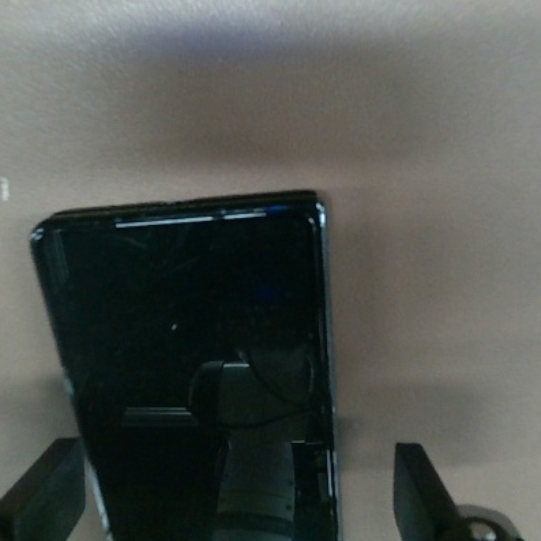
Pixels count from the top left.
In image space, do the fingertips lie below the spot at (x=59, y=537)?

No.

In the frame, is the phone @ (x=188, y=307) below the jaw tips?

No.

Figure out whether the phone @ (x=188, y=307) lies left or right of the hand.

Left, no doubt.

